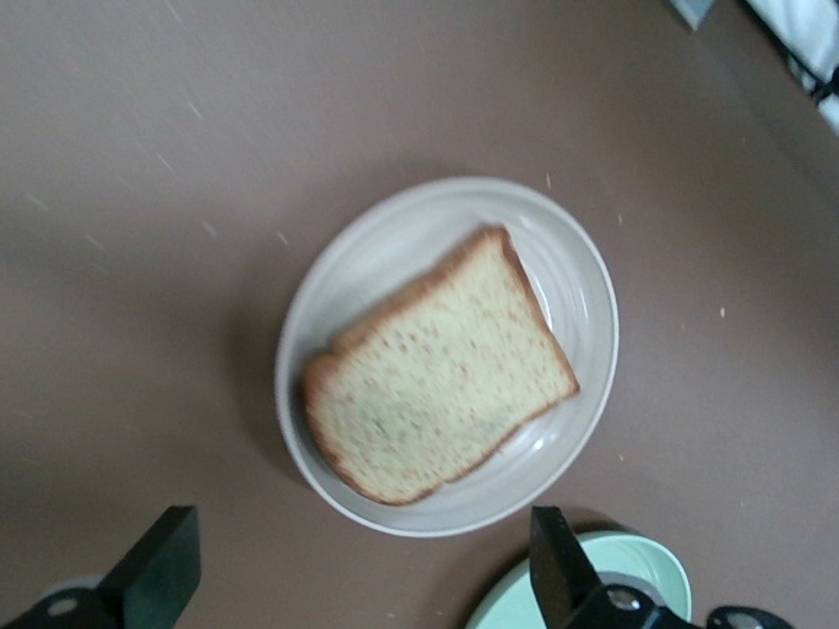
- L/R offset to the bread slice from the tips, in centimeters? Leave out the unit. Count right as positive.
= 1.7
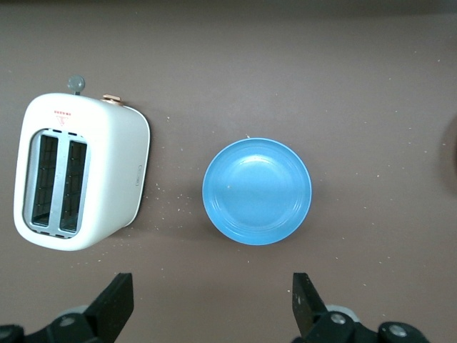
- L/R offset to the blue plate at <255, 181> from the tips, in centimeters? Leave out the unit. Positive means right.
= 5.6
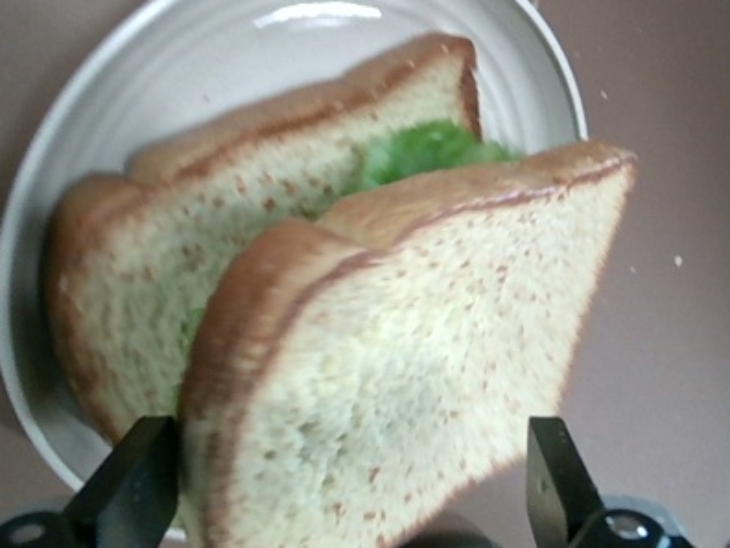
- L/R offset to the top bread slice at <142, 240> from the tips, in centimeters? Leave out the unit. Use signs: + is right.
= -5.4
